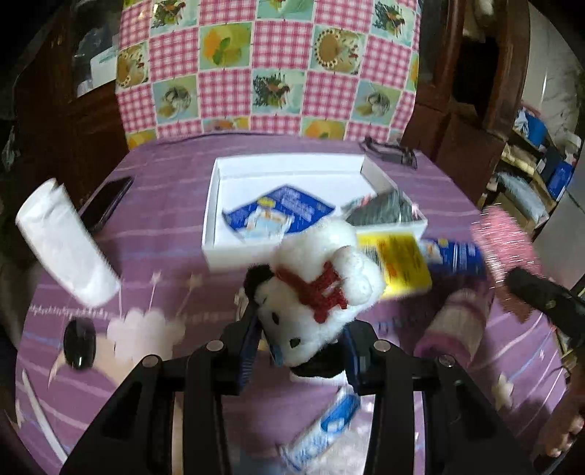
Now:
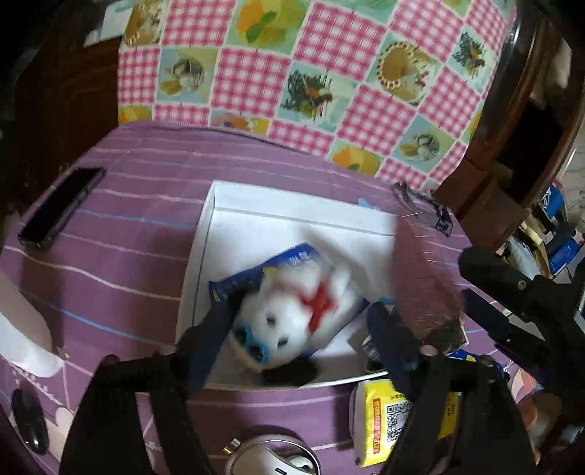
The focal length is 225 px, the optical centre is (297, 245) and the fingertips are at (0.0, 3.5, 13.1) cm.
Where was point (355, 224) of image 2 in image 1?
[326, 167]
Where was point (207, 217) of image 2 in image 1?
[215, 182]
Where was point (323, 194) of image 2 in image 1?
[297, 152]
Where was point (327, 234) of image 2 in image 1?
[307, 178]
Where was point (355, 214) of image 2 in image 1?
[325, 160]
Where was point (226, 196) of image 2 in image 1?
[227, 166]
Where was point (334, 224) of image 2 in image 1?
[310, 170]
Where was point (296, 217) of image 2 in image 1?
[280, 171]
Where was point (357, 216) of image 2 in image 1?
[327, 162]
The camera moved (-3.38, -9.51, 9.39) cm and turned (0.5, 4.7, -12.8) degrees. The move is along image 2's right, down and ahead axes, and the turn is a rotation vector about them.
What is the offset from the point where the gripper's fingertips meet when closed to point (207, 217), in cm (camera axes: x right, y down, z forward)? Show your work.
In image 1: (215, 182)
Lens distortion: too large to triangulate
Depth by eye ≈ 20.6 cm
Right of the camera ≈ -8.8 cm
Down from the camera ≈ -2.7 cm
From the fingertips = (right, down, depth) - fingertips = (-8.8, -2.7, 20.6) - (0.0, 3.5, 13.1) = (-8.8, -6.2, 7.5) cm
Would the fingertips close on that exact spot? no
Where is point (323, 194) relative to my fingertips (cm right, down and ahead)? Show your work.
In image 1: (297, 152)
Lens distortion: too large to triangulate
Depth by eye ≈ 34.0 cm
Right of the camera = (x - centre x) * depth / focal length = (323 - 297) * 34.0 / 225 = 3.9 cm
Down from the camera = (y - centre y) * depth / focal length = (194 - 245) * 34.0 / 225 = -7.7 cm
From the fingertips = (right, down, depth) - fingertips = (3.9, -7.7, 34.0) - (0.0, 3.5, 13.1) = (3.9, -11.2, 20.9) cm
Would the fingertips close on that exact spot? no
